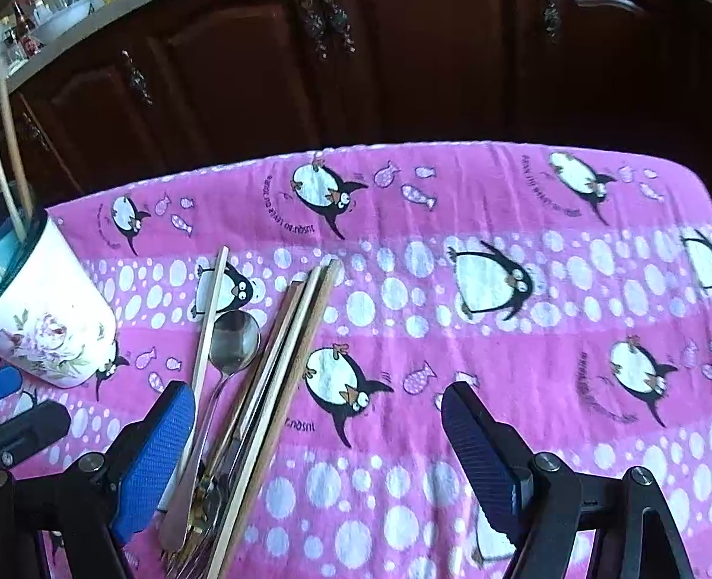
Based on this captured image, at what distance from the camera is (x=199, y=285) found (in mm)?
271

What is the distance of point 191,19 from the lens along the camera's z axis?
501mm

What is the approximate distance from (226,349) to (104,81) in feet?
2.537

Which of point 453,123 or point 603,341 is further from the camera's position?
point 453,123

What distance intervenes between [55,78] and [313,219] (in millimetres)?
858

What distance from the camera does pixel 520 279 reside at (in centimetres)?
22.0

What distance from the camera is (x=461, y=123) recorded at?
0.678 meters

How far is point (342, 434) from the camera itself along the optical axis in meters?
0.188

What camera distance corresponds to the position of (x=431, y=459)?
173 mm

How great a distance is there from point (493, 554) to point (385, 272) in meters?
0.184

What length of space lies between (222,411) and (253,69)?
0.653 metres

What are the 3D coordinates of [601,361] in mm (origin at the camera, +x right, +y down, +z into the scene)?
(153, 43, 185)

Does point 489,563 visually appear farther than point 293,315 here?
No

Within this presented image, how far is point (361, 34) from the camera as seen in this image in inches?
21.50

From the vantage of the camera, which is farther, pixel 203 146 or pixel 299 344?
pixel 203 146

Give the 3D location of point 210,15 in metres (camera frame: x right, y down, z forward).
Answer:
(-0.252, -0.514, 0.501)

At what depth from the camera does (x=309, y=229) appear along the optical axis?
260 mm

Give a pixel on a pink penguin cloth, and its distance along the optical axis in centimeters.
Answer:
[515, 402], 18.4 centimeters
